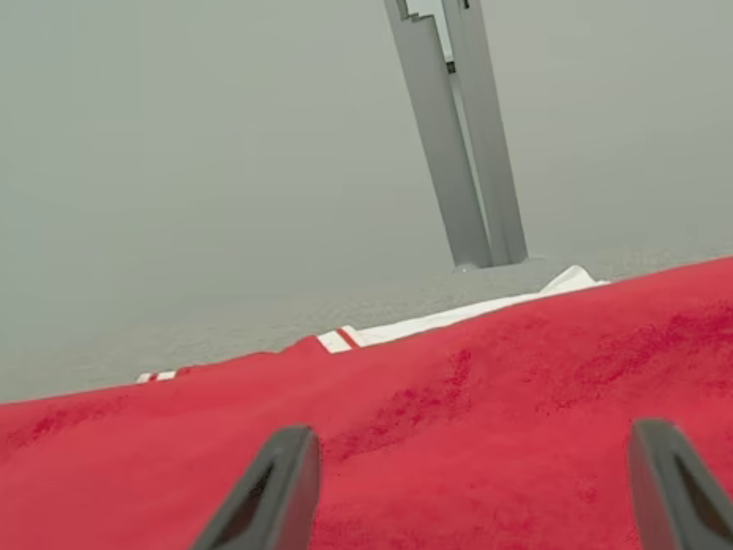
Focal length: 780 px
The distance from the camera to the spot at pixel (484, 56) is 69.4 cm.
The spot at pixel (90, 171) is at a depth of 85.9 cm.
The spot at pixel (37, 252) sits 92.8 cm from the camera.
From the lens, the spot at pixel (2, 139) is about 87.3 cm away.
The photo places the spot at pixel (547, 190) at a depth of 72.8 cm.
